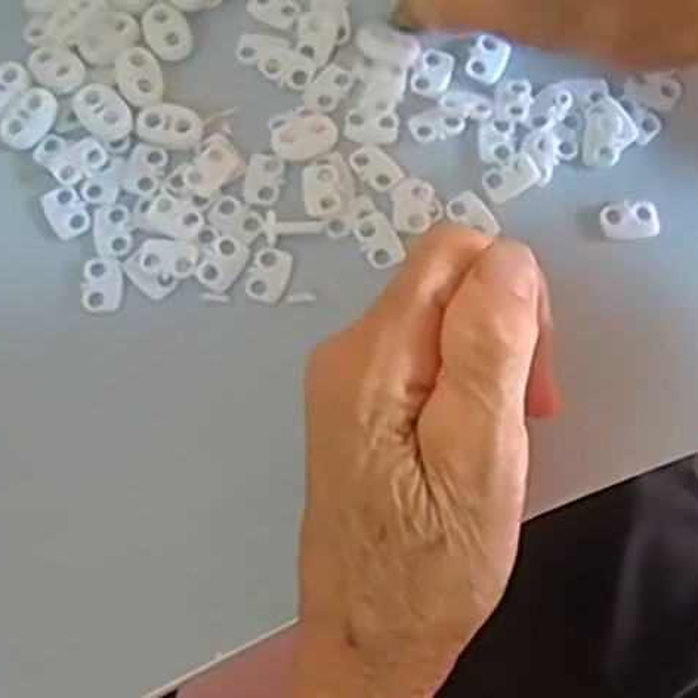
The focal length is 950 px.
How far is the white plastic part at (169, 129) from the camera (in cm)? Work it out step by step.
Edges: (136, 116), (202, 135)
Actual size: about 2.3 cm
Size in pixels = sqrt((202 - 136)^2 + (135 - 116)^2) = 69 px
Distance = focal length * actual size / size in pixels = 950 * 2.3 / 69 = 31.7 cm
